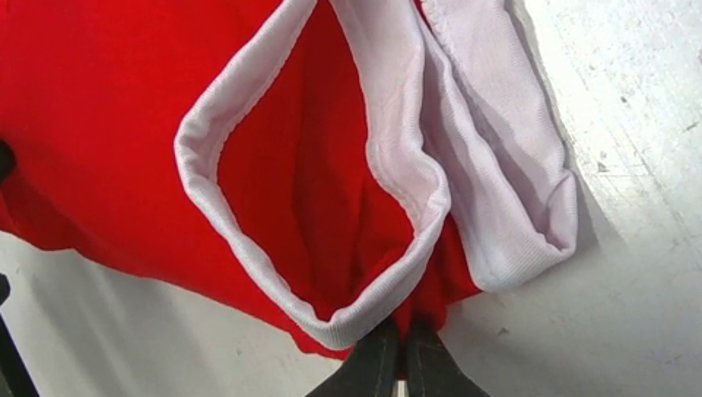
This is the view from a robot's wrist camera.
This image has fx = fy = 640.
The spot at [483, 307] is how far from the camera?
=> The spot at [483, 307] sits about 14.1cm away.
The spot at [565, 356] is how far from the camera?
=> The spot at [565, 356] sits about 13.0cm away.
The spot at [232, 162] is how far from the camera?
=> The spot at [232, 162] sits about 15.4cm away.
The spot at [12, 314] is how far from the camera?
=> The spot at [12, 314] sits about 32.6cm away.
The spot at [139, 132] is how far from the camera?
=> The spot at [139, 132] sits about 19.6cm away.
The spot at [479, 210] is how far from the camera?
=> The spot at [479, 210] sits about 13.1cm away.
